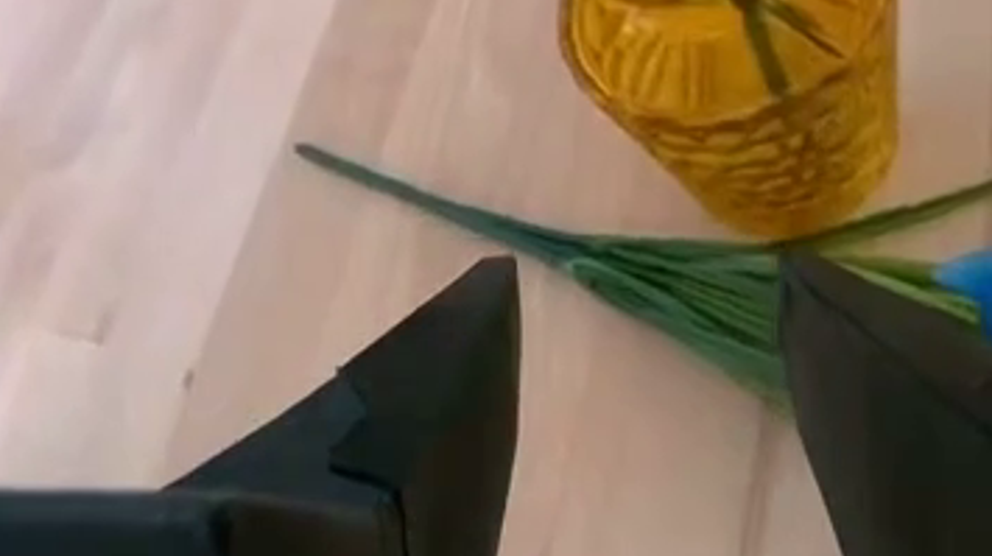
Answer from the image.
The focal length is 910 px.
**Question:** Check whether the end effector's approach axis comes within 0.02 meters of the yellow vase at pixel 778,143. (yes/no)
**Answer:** No.

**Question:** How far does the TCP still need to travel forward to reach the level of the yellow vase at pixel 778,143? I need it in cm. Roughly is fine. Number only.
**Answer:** 8

